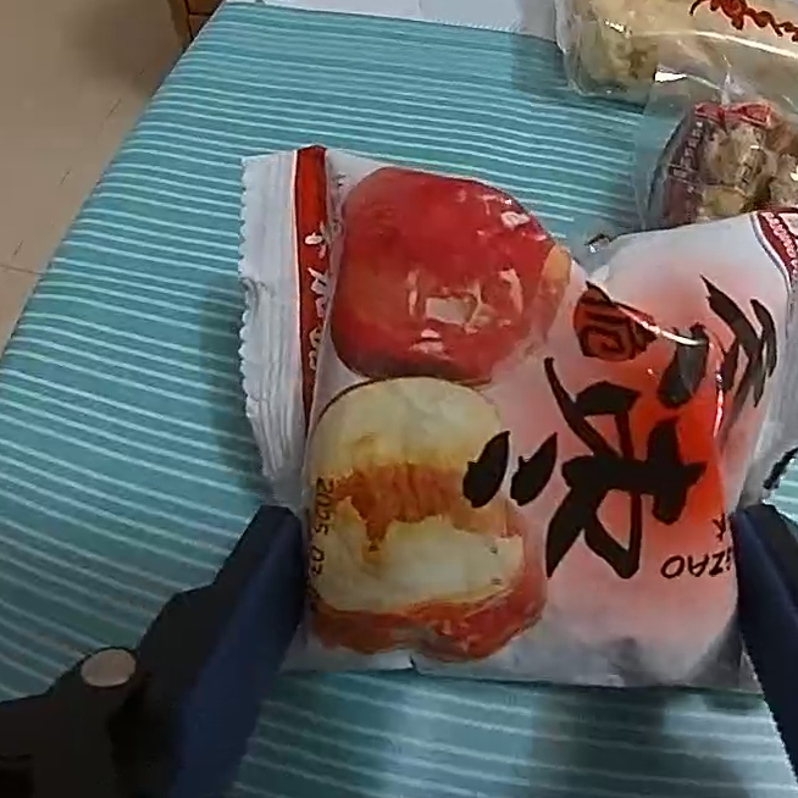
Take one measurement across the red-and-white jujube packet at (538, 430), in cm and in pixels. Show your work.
True span ≈ 9.1 cm
Endpoints: (246, 402), (794, 455)
Span in the image = √((794 - 246)² + (455 - 402)²) = 551 px
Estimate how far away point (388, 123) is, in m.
0.200
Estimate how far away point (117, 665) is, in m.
0.072
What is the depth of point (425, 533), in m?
0.097
